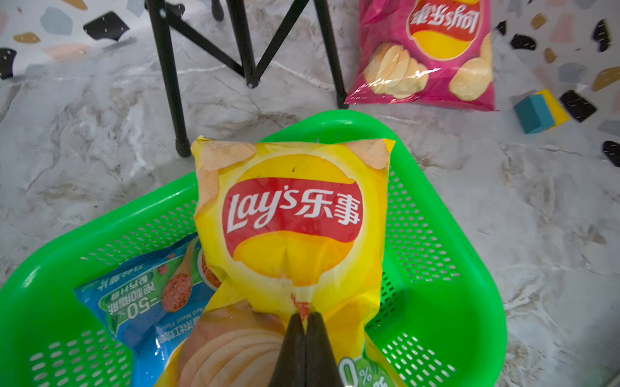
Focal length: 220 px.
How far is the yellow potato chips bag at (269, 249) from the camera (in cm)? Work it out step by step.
Physical span ≈ 9.4 cm
Endpoints: (203, 249), (383, 250)
Apparent span = √((383 - 203)² + (250 - 249)²) = 180 px
Distance = focal length × physical span / apparent span = 220 × 9.4 / 180 = 11.5 cm
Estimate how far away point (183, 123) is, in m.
0.26
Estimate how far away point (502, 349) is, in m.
0.18
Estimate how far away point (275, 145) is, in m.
0.13
